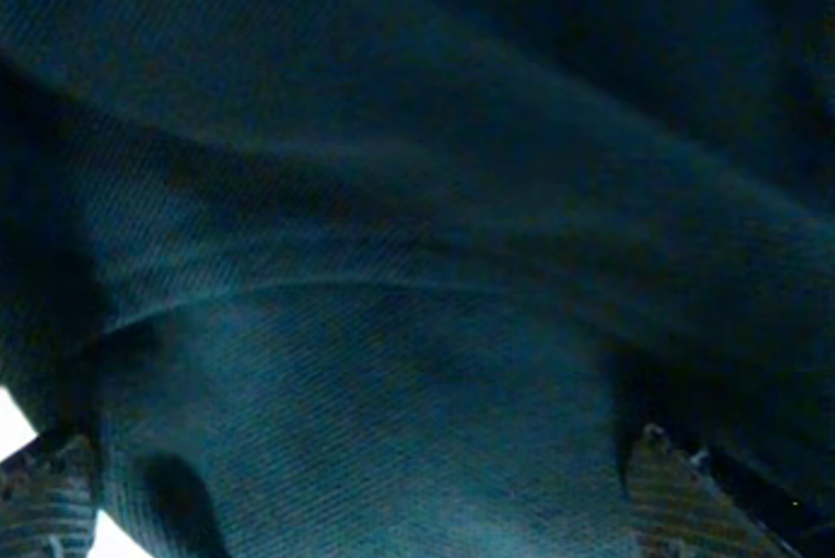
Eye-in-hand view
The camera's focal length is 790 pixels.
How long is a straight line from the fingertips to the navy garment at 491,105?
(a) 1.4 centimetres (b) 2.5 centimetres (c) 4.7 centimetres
c
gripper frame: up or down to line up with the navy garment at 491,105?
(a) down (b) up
b
